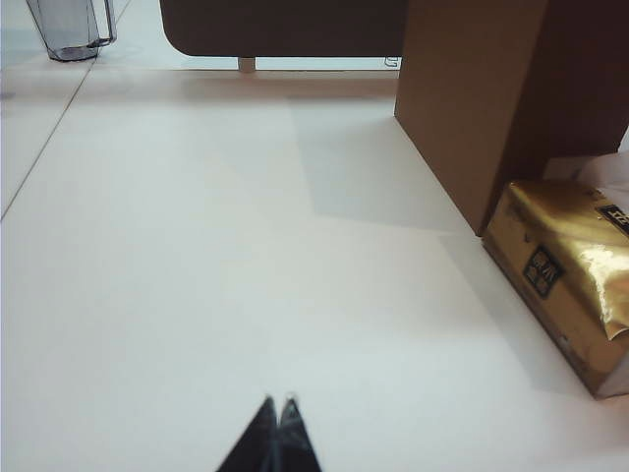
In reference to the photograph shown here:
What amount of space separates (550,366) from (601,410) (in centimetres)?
3.2

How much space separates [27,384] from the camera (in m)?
0.228

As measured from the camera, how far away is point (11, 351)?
0.243m

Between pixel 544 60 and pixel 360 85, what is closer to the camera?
pixel 544 60

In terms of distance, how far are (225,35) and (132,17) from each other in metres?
0.341

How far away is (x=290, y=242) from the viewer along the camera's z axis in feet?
1.089

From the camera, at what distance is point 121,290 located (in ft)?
0.928

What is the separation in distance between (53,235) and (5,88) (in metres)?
0.317

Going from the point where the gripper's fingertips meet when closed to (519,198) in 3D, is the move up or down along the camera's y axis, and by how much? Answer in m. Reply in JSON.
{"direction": "up", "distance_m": 0.064}

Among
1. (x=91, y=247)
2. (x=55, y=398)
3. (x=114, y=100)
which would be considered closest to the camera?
(x=55, y=398)

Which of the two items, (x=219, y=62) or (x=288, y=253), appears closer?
(x=288, y=253)

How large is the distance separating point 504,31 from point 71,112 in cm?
43.0

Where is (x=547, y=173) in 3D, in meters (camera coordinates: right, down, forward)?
(0.161, -0.045, 0.321)

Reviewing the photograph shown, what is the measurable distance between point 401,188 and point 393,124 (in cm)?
13.9

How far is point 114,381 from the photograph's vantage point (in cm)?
23.3

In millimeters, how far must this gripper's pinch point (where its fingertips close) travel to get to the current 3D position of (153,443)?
145

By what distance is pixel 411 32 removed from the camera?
0.455m

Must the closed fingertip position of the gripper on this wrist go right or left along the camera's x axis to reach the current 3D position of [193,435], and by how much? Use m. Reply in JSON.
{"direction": "left", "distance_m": 0.052}

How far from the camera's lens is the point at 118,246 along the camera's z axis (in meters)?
0.316

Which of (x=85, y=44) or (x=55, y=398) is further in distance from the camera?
(x=85, y=44)

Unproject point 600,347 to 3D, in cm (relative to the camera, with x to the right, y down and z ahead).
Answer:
(14.5, 5.8, 23.4)

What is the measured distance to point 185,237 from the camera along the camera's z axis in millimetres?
328

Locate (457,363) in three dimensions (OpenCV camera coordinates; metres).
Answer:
(0.077, 0.072, 0.255)

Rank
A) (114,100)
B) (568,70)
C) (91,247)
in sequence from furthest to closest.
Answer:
(114,100)
(91,247)
(568,70)

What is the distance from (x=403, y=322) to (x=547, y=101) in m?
0.168

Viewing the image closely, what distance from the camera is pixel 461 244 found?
34.3 cm

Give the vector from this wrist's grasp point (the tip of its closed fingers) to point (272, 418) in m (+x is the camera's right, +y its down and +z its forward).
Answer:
(-0.016, 0.052, 0.127)
